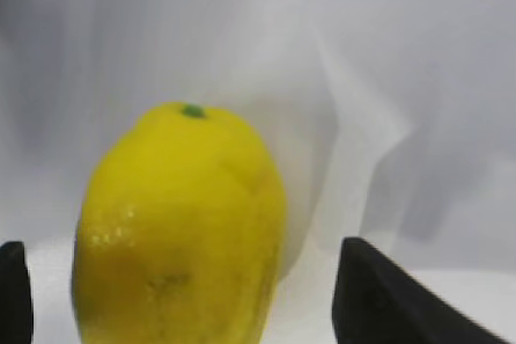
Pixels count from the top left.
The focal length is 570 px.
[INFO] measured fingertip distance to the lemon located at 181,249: 0.6 in
